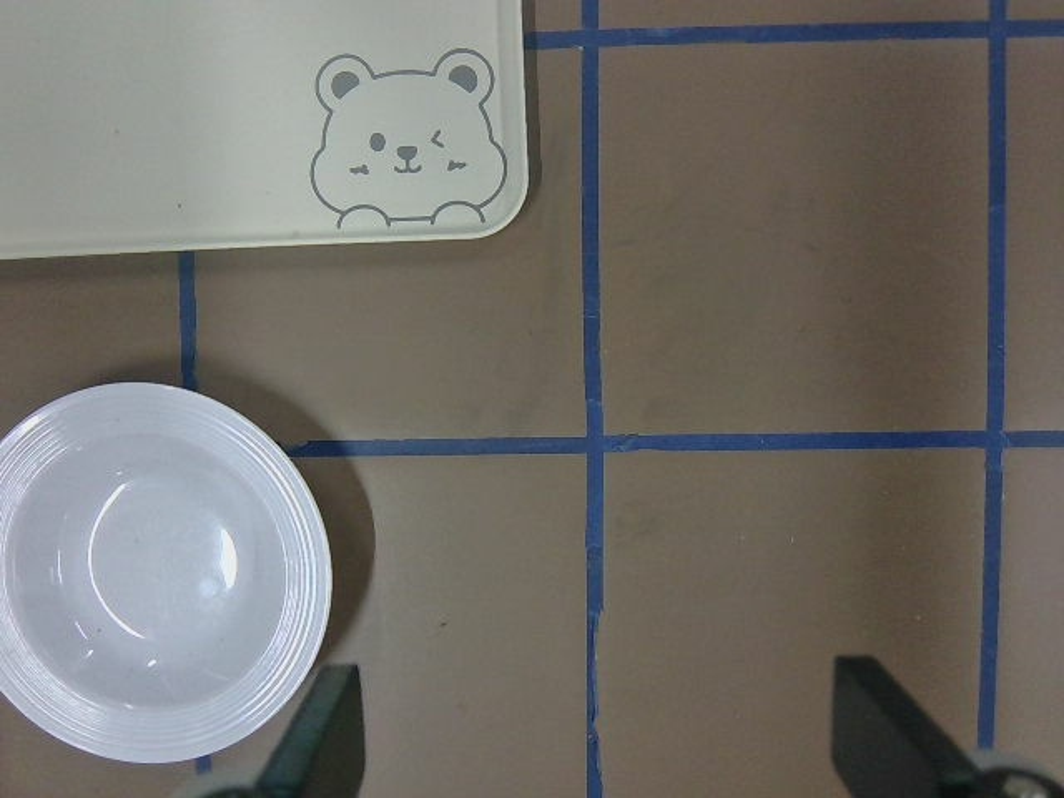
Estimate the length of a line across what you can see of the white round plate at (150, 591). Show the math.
True span: about 22.7 cm
Opposite edges: (166, 386), (166, 762)
Apparent span = 762 - 386 = 376 px
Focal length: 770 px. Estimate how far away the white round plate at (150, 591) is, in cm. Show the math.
Depth = focal length * true span / apparent span = 770 * 22.7 / 376 = 46.5 cm
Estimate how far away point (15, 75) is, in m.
0.457
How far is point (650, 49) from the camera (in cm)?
44.8
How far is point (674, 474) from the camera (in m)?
0.467
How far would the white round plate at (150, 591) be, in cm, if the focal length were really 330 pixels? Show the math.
Depth = focal length * true span / apparent span = 330 * 22.7 / 376 = 19.9 cm
